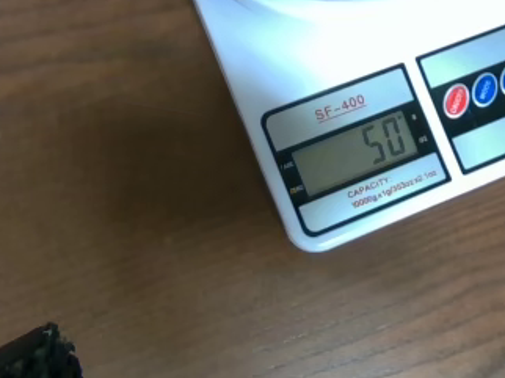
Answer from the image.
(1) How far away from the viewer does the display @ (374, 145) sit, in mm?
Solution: 217
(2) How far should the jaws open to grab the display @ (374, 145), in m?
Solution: 0.020
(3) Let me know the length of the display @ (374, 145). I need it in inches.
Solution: 2.0
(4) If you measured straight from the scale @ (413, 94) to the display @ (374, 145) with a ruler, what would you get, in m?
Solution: 0.028
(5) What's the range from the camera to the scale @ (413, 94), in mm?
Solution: 221
